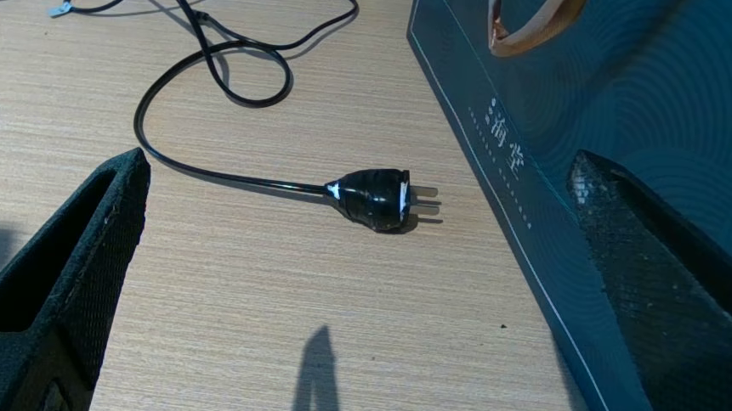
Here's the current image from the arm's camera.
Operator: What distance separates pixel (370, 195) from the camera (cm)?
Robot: 29.0
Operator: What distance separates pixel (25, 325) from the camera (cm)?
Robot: 7.6
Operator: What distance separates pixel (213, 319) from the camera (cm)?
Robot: 25.2
